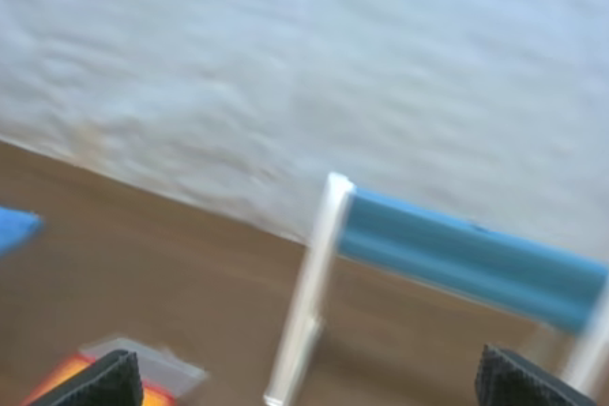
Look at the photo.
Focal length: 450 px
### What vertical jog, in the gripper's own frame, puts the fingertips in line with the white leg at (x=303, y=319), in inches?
down by 10.0 inches

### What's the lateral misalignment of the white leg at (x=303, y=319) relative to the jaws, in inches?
left by 0.6 inches

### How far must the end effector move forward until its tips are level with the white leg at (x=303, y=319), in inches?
11.9 inches

